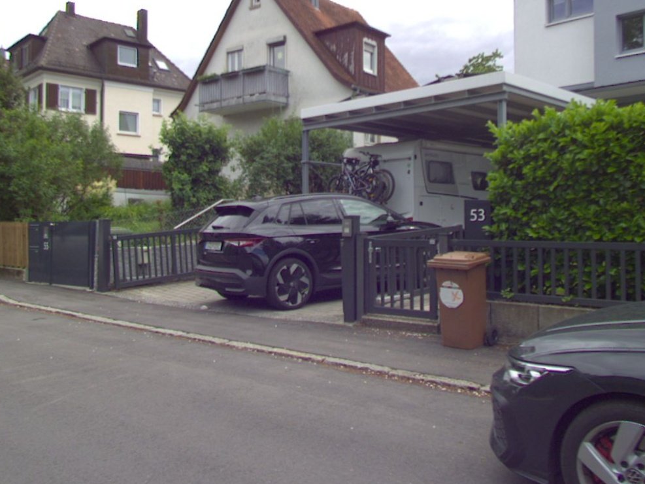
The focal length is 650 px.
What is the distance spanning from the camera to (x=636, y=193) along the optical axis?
629cm

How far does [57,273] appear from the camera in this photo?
12232 mm

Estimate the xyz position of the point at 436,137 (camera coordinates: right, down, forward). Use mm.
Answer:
(2782, -2479, 16011)

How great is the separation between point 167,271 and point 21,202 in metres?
3.87

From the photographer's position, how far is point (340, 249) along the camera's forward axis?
810 cm

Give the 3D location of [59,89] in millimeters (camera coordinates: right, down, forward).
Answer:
(-13494, -7573, 32352)

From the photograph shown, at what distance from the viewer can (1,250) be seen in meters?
13.5

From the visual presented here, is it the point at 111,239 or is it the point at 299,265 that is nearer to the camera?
the point at 299,265

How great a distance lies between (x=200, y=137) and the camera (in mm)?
16149

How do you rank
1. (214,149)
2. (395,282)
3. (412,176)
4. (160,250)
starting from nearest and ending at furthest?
(395,282) < (412,176) < (160,250) < (214,149)

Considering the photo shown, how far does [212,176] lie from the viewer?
1622 cm

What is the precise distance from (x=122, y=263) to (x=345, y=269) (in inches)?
210

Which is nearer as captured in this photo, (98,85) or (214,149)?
(214,149)

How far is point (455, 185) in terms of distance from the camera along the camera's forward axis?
1465 cm

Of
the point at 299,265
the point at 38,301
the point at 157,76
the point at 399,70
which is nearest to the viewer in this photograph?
the point at 299,265

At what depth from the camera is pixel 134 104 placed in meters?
34.9

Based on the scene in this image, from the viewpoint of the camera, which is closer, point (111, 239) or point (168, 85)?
point (111, 239)

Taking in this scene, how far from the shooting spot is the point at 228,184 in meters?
16.7

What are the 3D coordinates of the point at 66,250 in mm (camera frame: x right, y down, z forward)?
(-4764, 149, 11937)

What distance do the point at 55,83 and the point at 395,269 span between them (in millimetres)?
29595

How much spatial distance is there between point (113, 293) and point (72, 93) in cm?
2491

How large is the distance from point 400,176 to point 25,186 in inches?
311

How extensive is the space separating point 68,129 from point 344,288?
12961 millimetres
